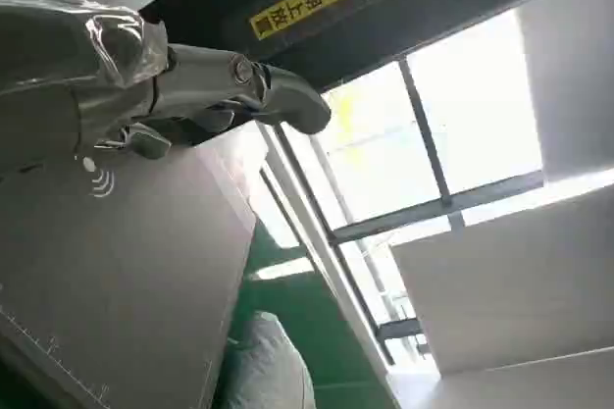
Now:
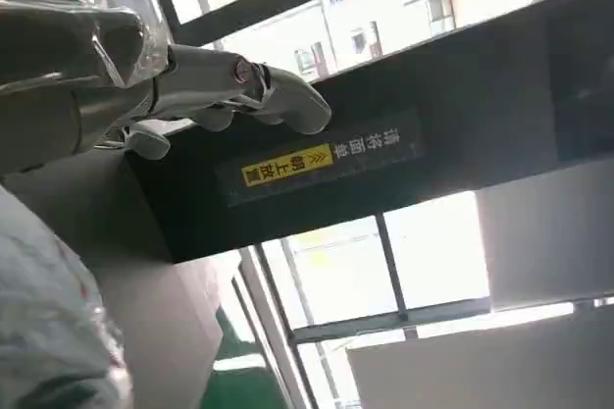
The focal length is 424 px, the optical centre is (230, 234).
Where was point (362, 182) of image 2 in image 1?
[391, 10]
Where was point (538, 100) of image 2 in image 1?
out of view
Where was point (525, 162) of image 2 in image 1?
out of view
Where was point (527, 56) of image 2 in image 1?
out of view
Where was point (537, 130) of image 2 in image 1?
out of view
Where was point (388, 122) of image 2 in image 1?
out of view
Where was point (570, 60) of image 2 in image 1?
out of view
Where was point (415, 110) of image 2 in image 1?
out of view
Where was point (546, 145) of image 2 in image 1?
out of view
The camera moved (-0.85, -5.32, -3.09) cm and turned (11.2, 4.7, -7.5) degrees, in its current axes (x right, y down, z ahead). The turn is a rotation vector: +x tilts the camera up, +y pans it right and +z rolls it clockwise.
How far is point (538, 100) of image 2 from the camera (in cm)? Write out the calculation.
Match in image 1: out of view, so can't triangulate
Depth by eye ~ 40.4 cm
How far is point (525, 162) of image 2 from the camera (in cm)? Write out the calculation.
Match in image 1: out of view, so can't triangulate
Depth by eye ~ 42.3 cm
